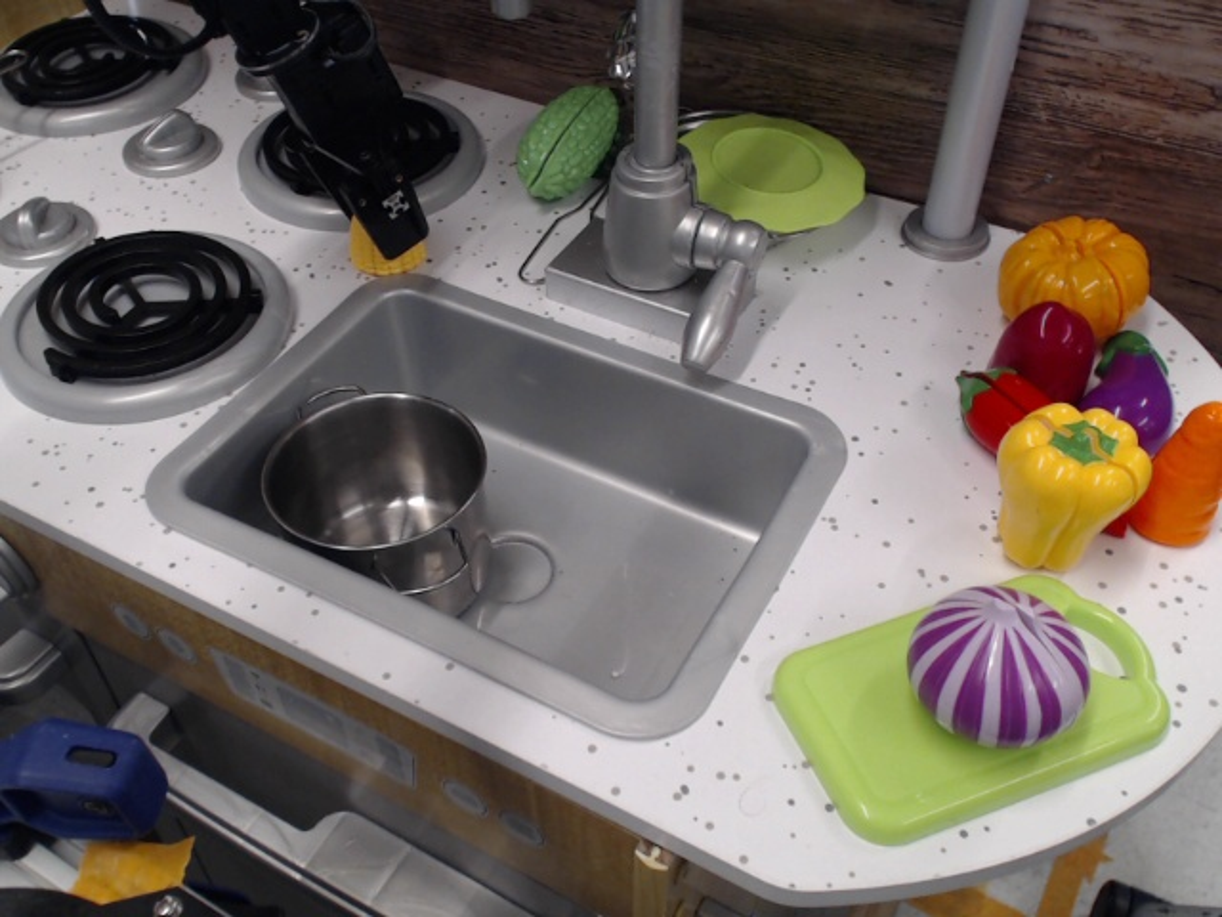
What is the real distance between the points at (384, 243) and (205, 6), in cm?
12.6
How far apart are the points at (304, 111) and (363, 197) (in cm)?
4.4
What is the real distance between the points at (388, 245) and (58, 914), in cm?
35.9
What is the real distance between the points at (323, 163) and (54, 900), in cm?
39.8
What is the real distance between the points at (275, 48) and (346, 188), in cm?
6.5
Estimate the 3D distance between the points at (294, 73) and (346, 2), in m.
0.038
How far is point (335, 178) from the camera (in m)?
0.582
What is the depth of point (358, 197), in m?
0.527
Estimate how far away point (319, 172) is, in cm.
57.6
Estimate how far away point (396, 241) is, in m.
0.562
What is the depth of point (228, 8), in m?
0.478
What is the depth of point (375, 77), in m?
0.523
